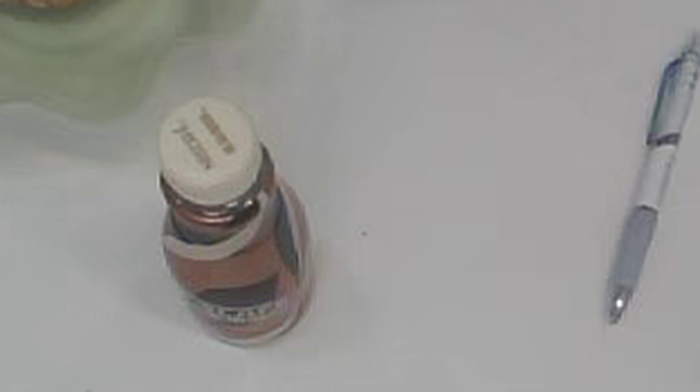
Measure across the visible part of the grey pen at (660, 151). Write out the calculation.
True span ≈ 14.2 cm
Endpoints: (615, 323), (689, 44)
Span in the image = √((689 - 615)² + (323 - 44)²) = 289 px
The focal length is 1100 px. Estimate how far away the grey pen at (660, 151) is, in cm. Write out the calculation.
Distance from the camera = focal length × true span / span in the image = 1100 × 14.2 / 289 = 54.0 cm
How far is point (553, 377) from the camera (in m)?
0.491
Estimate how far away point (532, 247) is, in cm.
50.7
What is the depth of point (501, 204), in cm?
51.3
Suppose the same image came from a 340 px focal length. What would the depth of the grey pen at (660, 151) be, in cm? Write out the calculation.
Distance from the camera = focal length × true span / span in the image = 340 × 14.2 / 289 = 16.7 cm
